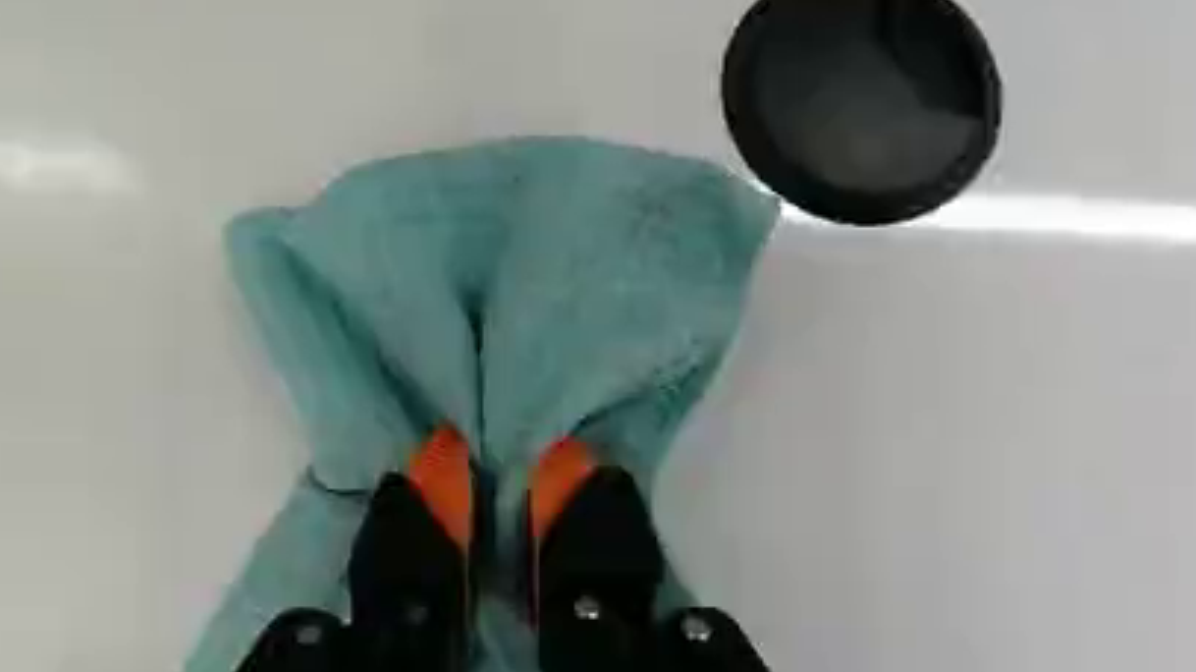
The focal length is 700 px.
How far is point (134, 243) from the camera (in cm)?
22.5
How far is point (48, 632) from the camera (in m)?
0.208
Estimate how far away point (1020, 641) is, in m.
0.204
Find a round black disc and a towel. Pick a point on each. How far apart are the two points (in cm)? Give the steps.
Round black disc: pixel (858, 92), depth ~ 22.9 cm
Towel: pixel (514, 284), depth ~ 17.8 cm
Offset across the image ~ 13.2 cm
Depth offset = 22.9 - 17.8 = 5.1 cm
Straight-line distance = sqrt(offset across the image**2 + depth offset**2) = sqrt(13.2**2 + 5.1**2) = 14.2 cm
